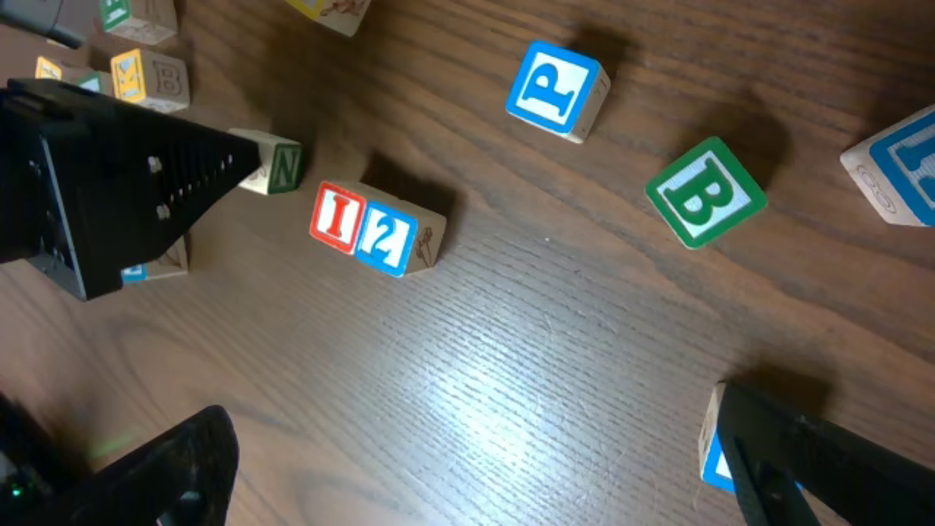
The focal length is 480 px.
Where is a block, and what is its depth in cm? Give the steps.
Pixel: (560, 92)
Edge pixels: (519, 73), (600, 108)
Apparent size = √((600 - 519)² + (108 - 73)²) = 88 px
Actual size ≈ 3.6 cm
Depth = focal length × actual size / apparent size = 480 × 3.6 / 88 = 19.6 cm
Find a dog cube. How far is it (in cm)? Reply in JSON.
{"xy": [151, 73], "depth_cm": 29.1}
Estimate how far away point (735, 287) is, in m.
0.191
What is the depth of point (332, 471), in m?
0.298
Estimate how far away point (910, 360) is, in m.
0.170
